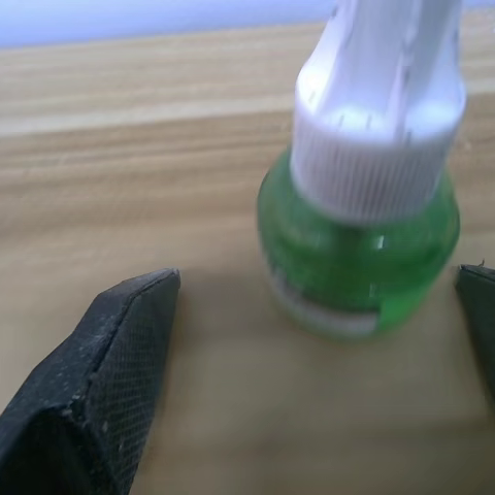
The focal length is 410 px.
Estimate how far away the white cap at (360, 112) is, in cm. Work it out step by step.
True size: about 2.4 cm
Edge pixels: (295, 112), (462, 112)
Size in pixels = 462 - 295 = 167 px
Depth = focal length * true size / size in pixels = 410 * 2.4 / 167 = 5.9 cm
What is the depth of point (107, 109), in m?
0.148
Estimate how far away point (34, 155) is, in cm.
13.5
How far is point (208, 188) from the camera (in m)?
0.125
